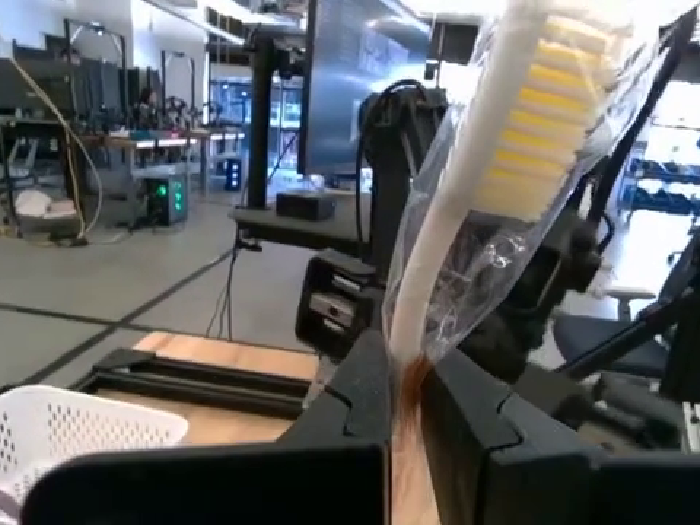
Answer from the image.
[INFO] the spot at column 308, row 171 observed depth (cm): 95.5
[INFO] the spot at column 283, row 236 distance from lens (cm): 109.1
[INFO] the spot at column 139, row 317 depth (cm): 280.3
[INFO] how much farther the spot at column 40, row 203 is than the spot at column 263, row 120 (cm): 300.8
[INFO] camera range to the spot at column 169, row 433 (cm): 45.4
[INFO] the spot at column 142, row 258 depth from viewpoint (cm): 380.8
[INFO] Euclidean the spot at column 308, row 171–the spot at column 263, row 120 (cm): 24.9
